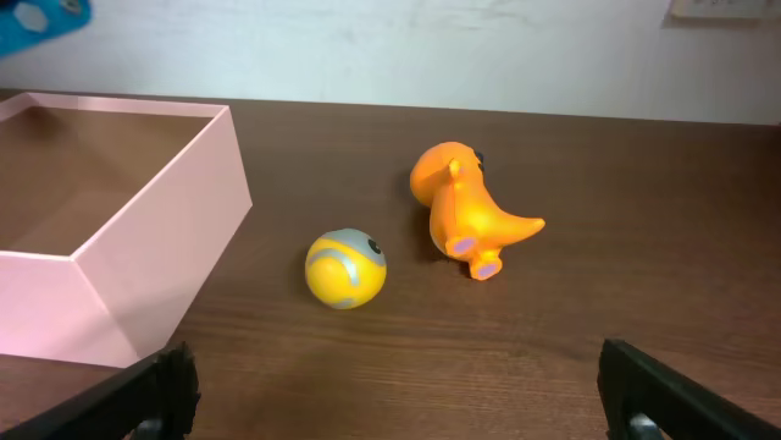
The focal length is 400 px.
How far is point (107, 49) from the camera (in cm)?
57.7
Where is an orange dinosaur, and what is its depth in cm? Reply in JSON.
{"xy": [472, 227], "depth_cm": 30.6}
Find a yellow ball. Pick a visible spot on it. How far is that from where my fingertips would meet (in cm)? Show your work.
Where the fingertips would meet: at (386, 364), depth ≈ 9.5 cm
Yellow ball: at (345, 269), depth ≈ 27.7 cm
Ahead = object depth - fingertip depth = 27.7 - 9.5 = 18.2 cm
Right of the fingertips ≈ -2.8 cm
Down from the fingertips ≈ 0.1 cm
Straight-line distance = sqrt(ahead^2 + right^2 + down^2) = sqrt(18.2^2 + (-2.8)^2 + 0.1^2) = 18.4 cm
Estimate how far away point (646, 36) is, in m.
0.523
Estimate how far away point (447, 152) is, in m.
0.358
